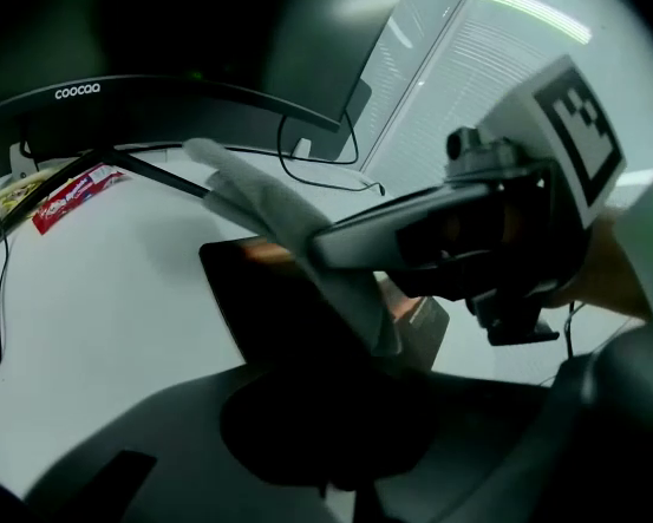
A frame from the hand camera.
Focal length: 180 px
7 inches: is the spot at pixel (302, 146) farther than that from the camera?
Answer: Yes.
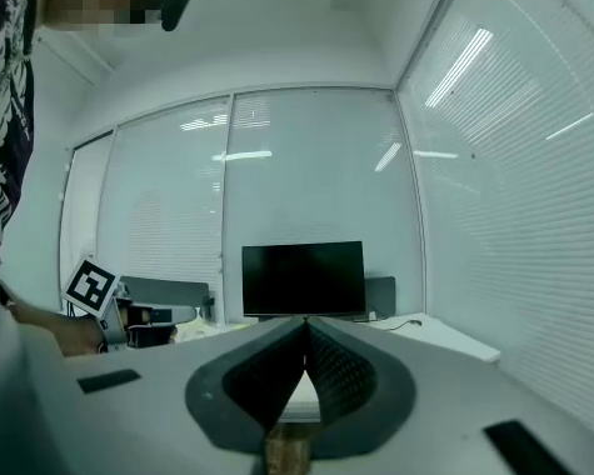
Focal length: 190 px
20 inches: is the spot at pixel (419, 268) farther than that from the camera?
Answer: Yes.
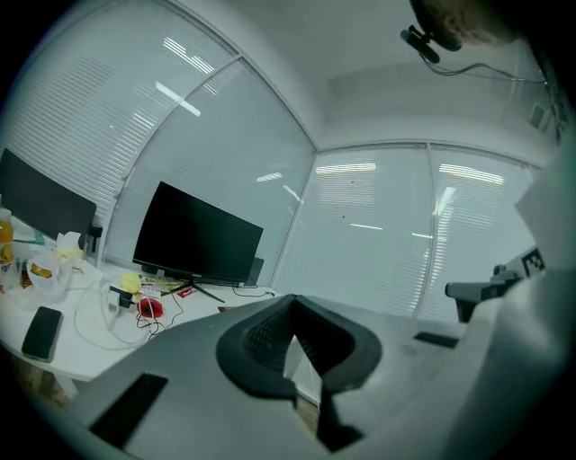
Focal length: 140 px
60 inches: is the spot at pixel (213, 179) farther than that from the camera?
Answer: No.
